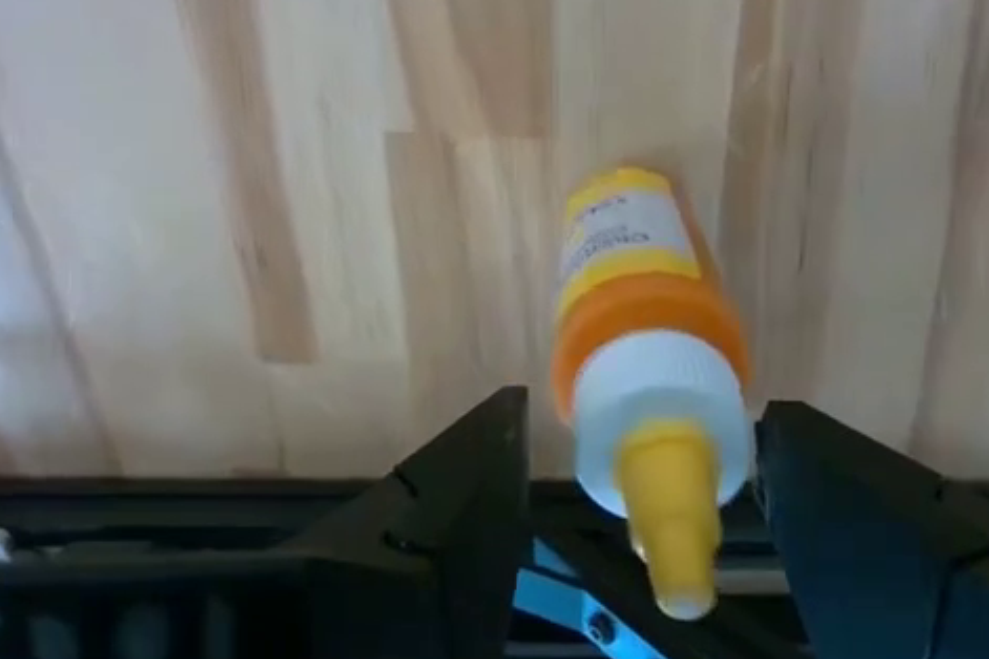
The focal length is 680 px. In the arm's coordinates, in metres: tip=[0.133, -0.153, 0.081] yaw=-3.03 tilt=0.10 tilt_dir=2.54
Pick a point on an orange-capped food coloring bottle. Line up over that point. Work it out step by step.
Orange-capped food coloring bottle: at (651, 370)
Spot straight below the gripper: (652, 421)
Gap right in the image ~ -0.002 m
Gap up in the image ~ 0.013 m
Image right, in the arm's axes = (cos(yaw), sin(yaw)) = (cos(-3.03), sin(-3.03)) = (-0.994, -0.111)
Image up, in the arm's axes = (-sin(yaw), cos(yaw)) = (0.111, -0.994)
Move = gap right * image right + gap up * image up = -0.002 * (-0.994, -0.111) + 0.013 * (0.111, -0.994) = (0.003, -0.013) m
Target = tip + move = (0.133, -0.153) + (0.003, -0.013) = (0.136, -0.166) m
Length of the move = sqrt(0.003**2 + (-0.013)**2) = 0.013 m
Lined up to begin with (within 0.02 m)? 0.013 < 0.02, so yes
